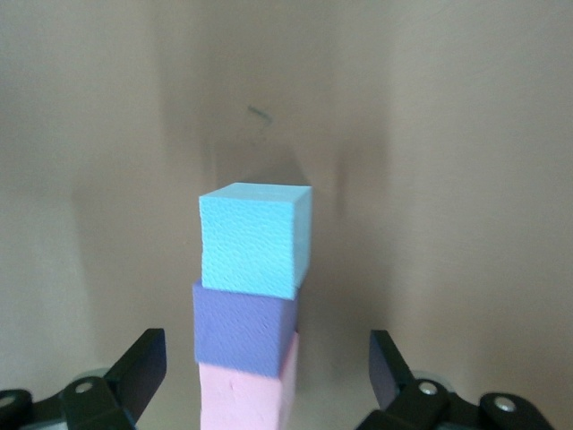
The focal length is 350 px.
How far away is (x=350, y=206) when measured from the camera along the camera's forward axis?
247mm

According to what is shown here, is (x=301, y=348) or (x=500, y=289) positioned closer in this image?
(x=500, y=289)

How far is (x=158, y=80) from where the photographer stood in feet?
0.845

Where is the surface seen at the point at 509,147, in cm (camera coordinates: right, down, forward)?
(13.8, -4.5, 21.5)

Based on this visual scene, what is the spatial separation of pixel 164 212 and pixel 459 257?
0.743 ft

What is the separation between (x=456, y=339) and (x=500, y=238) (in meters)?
0.081

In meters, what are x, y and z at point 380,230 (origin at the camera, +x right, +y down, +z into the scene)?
(0.065, 0.008, 0.246)

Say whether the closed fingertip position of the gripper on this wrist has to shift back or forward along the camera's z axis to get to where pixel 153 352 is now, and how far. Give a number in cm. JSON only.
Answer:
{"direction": "back", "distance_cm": 2.6}

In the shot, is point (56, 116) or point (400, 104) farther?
point (56, 116)

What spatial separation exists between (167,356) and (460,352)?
0.814 feet

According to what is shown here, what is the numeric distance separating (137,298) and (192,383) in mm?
94

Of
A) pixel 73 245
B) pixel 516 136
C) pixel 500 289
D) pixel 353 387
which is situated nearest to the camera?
pixel 516 136

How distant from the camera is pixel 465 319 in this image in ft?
0.812

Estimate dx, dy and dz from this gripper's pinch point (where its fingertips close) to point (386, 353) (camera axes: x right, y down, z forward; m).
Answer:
(0.046, -0.012, -0.036)

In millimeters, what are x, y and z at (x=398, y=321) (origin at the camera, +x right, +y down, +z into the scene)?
(82, 77, 259)

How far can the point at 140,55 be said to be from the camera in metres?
0.256

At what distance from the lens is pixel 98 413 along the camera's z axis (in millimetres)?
89

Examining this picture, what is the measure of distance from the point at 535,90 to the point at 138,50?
0.881 feet

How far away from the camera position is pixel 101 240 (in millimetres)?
304

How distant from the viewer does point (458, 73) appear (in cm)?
21.2

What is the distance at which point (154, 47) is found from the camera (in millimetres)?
252

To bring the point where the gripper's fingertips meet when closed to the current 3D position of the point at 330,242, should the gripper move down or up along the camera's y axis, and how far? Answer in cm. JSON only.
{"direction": "up", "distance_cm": 4.5}

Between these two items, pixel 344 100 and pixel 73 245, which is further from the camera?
pixel 73 245

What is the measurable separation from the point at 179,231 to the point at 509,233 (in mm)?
242

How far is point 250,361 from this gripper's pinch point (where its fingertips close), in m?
0.071

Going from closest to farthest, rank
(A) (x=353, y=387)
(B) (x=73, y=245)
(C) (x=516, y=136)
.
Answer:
1. (C) (x=516, y=136)
2. (A) (x=353, y=387)
3. (B) (x=73, y=245)

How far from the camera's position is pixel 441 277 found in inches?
9.61
